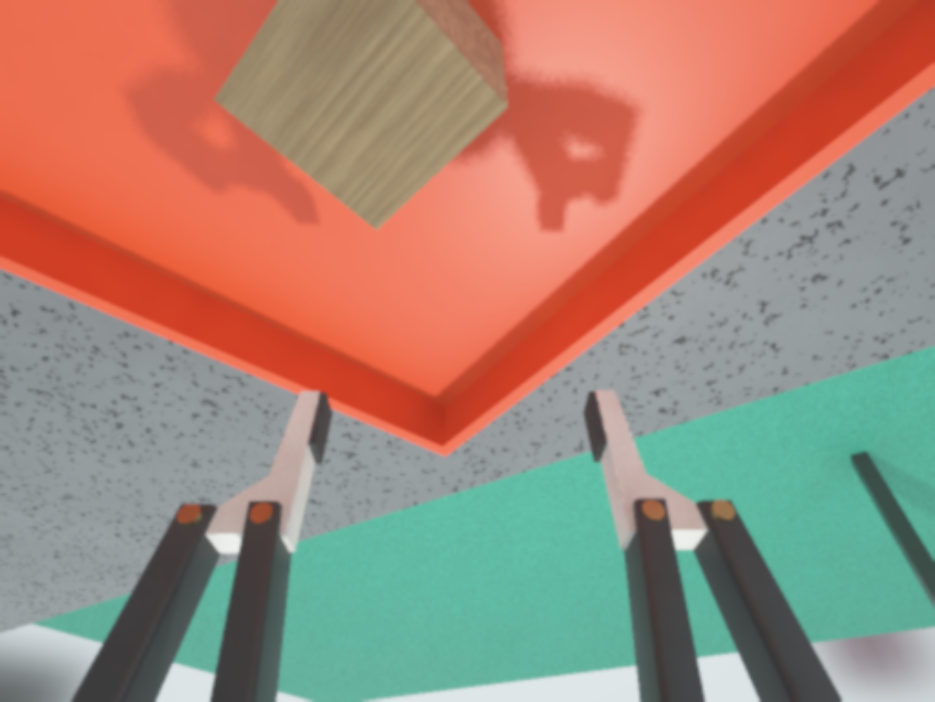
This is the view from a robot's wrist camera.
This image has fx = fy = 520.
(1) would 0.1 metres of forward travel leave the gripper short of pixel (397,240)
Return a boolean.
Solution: False
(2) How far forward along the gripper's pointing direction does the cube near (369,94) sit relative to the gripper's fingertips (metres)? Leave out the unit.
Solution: 0.017
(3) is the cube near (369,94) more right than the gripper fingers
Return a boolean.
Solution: False
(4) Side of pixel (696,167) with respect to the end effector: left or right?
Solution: right
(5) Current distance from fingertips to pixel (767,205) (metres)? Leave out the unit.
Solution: 0.097
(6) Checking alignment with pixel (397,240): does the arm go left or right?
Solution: left
